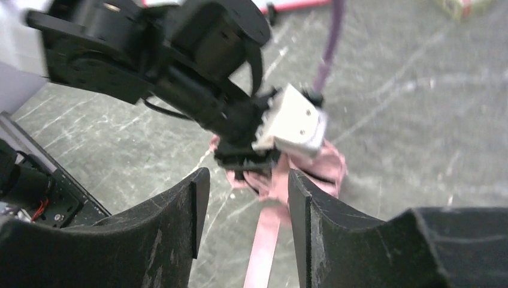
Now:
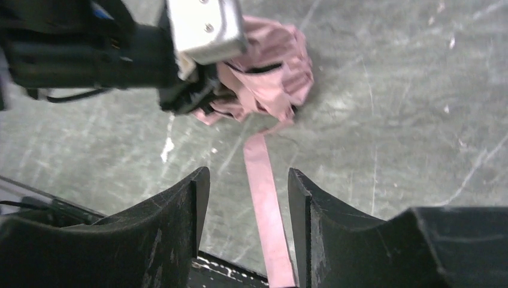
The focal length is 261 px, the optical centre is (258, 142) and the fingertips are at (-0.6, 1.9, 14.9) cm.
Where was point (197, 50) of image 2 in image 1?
[285, 141]
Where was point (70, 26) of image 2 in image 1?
[216, 78]
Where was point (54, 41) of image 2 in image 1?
[193, 78]
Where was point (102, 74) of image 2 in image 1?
[203, 113]
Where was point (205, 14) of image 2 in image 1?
[305, 123]
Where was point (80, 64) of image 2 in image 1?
[198, 98]
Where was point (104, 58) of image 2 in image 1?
[213, 104]
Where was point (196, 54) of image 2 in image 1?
[281, 142]
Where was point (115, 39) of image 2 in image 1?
[227, 97]
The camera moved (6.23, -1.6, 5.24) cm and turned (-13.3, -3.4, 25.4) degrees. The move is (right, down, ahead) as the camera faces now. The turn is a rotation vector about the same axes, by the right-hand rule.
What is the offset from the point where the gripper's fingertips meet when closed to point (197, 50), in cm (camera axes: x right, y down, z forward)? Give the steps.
Match in image 1: (285, 141)
Lens distortion: small
With the camera's turn undone = (285, 141) rotated by (13.3, 3.4, -25.4) degrees = (285, 65)
Parallax in x = 285 − 197 = 88 px
Pixels from centre = 285 − 258 = 27 px
Depth = (focal length × move right − pixels from centre × move ahead) ÷ parallax = (261 × 6.23 − 27 × 5.24) ÷ 88 = (1626.03 − 141.48) ÷ 88 = 1484.55 ÷ 88 = 16.9 cm
Right of the camera = (x − centre x) × depth ÷ focal length = (197 − 258) × 16.9 ÷ 261 = -3.9 cm
Down from the camera = (y − centre y) × depth ÷ focal length = (50 − 142) × 16.9 ÷ 261 = -6.0 cm
From the fingertips = (right, down, depth) − fingertips = (-3.9, -6.0, 16.9) − (-0.6, 1.9, 14.9) = (-3.3, -7.9, 2.0) cm
Between the fingers? no
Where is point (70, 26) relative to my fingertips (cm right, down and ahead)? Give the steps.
Match in image 1: (216, 78)
Lens distortion: small
With the camera's turn undone = (216, 78) rotated by (13.3, 3.4, -25.4) degrees = (190, 35)
Parallax in x = 190 − 70 = 120 px
Pixels from centre = 190 − 258 = -68 px
Depth = (focal length × move right − pixels from centre × move ahead) ÷ parallax = (261 × 6.23 − (-68) × 5.24) ÷ 120 = (1626.03 − (-356.32)) ÷ 120 = 1982.35 ÷ 120 = 16.5 cm
Right of the camera ≈ -12.1 cm
Down from the camera ≈ -7.5 cm
From the fingertips = (right, down, depth) − fingertips = (-12.1, -7.5, 16.5) − (-0.6, 1.9, 14.9) = (-11.5, -9.4, 1.6) cm
Between the fingers? no
